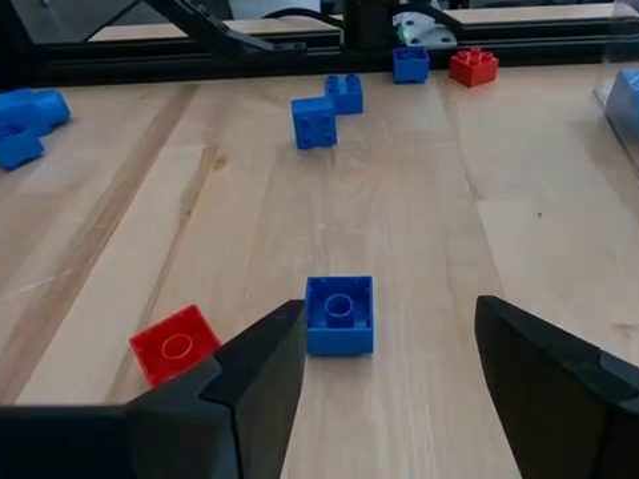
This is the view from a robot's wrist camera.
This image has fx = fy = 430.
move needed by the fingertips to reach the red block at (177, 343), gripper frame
88mm to the left, 54mm down and 67mm forward.

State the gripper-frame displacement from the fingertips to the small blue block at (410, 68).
44mm to the right, 66mm up and 340mm forward.

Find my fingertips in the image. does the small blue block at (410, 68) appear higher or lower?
Higher.

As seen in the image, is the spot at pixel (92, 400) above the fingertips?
No.

